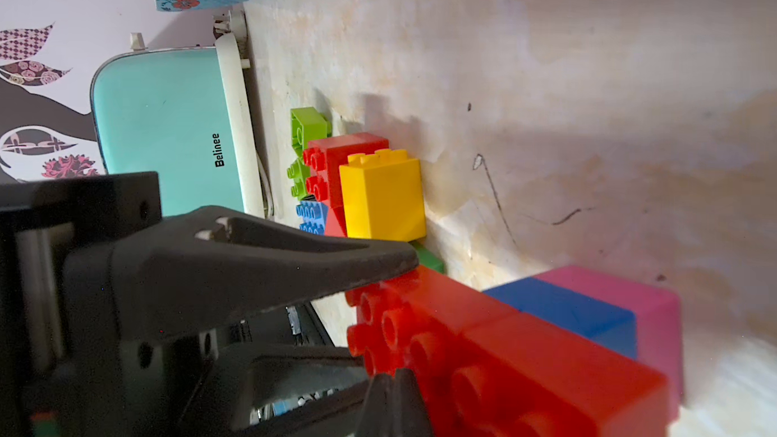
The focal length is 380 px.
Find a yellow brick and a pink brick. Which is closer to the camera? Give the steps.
Yellow brick: at (381, 179), depth ≈ 18.2 cm
Pink brick: at (651, 302), depth ≈ 9.5 cm
Compare the depths: 9.5 < 18.2
Closer to the camera: pink brick
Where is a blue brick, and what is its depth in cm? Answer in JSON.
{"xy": [606, 323], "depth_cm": 8.9}
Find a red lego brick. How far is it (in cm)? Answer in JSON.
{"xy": [546, 410], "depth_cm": 6.5}
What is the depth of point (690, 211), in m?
0.090
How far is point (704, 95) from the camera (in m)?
0.084
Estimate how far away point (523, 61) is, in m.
0.126
